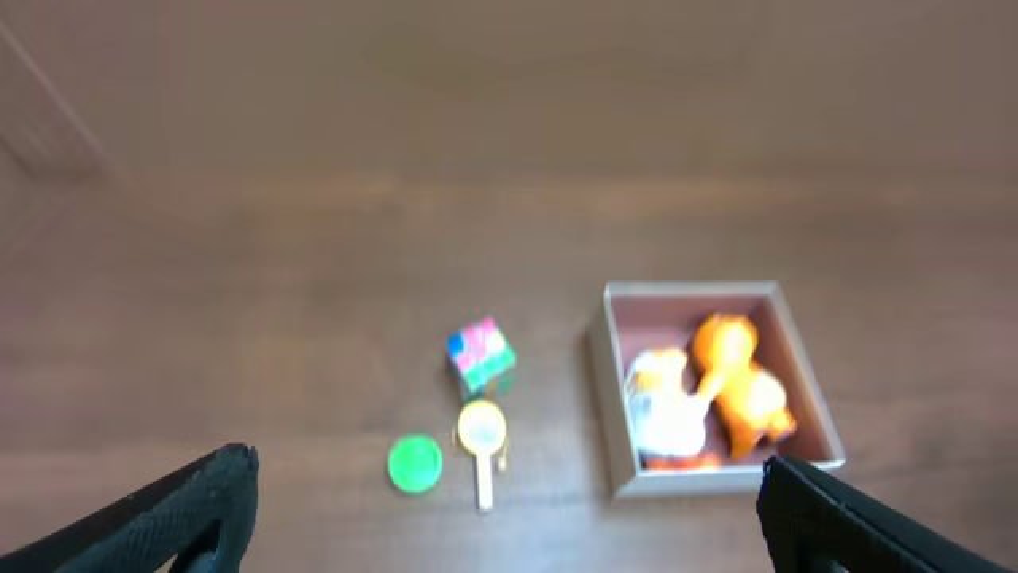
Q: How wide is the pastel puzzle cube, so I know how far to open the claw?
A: 6.1 centimetres or so.
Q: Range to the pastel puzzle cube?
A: About 52.4 centimetres from the camera.
